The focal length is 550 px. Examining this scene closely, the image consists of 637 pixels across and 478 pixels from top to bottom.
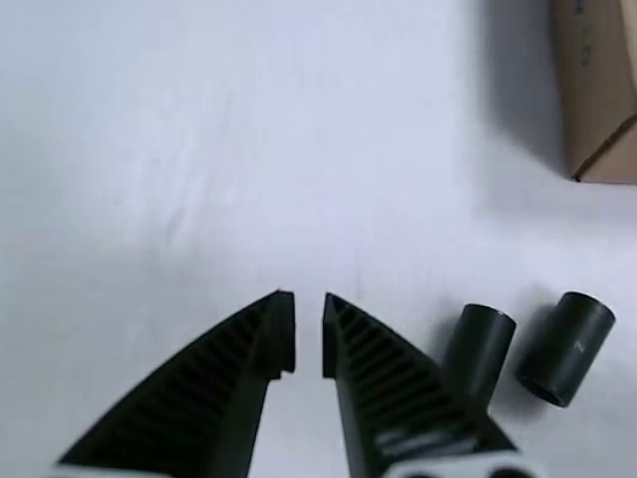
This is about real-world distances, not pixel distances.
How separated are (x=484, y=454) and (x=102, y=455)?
0.056 m

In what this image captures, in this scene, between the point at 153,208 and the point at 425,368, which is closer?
the point at 425,368

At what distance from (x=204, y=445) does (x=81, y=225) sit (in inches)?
5.33

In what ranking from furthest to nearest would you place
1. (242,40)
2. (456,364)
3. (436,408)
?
(242,40) → (456,364) → (436,408)

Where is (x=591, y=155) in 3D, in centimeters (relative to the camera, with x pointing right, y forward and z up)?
(9.4, 19.2, 2.9)

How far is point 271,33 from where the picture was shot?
22.3 cm

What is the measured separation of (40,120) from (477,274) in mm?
173

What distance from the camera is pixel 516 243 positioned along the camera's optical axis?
0.658 ft

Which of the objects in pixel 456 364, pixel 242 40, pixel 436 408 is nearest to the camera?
pixel 436 408

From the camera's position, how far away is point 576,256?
0.200 meters

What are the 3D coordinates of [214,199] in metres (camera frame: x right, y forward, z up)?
(-0.038, 0.201, 0.015)

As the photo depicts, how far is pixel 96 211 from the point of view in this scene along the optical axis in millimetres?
198

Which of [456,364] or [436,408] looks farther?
[456,364]

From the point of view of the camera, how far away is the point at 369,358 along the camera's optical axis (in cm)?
10.9

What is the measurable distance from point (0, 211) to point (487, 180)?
0.179 meters

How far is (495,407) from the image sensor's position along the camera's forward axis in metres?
0.185

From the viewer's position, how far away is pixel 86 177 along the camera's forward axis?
0.202m

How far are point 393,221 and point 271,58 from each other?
0.083 meters

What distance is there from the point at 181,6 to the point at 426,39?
0.336 ft

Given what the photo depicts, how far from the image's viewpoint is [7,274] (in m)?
0.190

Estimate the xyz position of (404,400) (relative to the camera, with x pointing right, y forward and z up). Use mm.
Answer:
(15, 96, -28)

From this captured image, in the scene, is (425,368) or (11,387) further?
(11,387)

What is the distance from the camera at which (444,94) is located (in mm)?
218
